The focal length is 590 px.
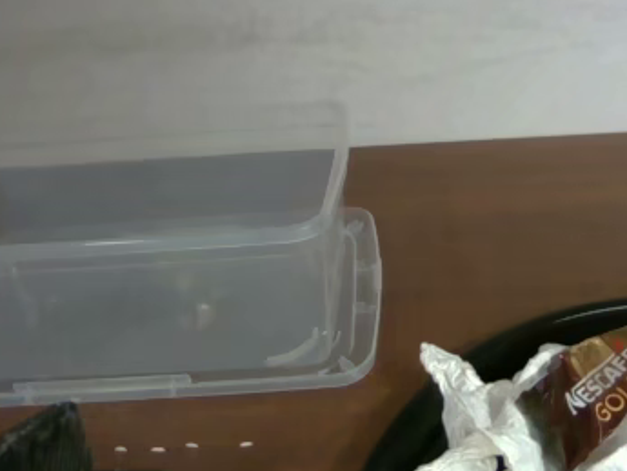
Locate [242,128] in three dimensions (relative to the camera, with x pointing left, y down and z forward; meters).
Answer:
(0.073, -0.114, 0.633)

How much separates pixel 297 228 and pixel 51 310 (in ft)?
0.488

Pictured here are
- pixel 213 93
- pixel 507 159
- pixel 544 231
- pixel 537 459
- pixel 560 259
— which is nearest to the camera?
pixel 537 459

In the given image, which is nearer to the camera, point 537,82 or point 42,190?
point 42,190

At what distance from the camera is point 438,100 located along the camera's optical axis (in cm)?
58.9

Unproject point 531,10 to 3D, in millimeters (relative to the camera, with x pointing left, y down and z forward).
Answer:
(-205, -212, 530)

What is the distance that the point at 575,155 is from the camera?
0.549 metres

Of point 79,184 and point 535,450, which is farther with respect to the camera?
point 79,184

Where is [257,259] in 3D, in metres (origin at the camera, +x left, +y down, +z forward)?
(0.027, 0.011, 0.294)

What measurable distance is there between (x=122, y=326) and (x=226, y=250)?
0.314 feet

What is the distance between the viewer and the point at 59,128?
666 mm

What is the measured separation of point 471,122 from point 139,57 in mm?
344

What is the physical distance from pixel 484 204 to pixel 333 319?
19.5 centimetres

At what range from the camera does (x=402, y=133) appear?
0.613 meters

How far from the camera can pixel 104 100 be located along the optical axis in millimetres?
641

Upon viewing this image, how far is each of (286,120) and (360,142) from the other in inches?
3.20

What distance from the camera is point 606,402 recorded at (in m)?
0.245

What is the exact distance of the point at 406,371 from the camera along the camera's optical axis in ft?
1.114

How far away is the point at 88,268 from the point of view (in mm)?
303

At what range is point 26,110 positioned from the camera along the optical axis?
659mm

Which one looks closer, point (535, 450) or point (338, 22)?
point (535, 450)

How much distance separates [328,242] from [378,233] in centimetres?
18.3

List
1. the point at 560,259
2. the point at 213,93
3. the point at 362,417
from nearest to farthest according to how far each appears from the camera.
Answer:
1. the point at 362,417
2. the point at 560,259
3. the point at 213,93
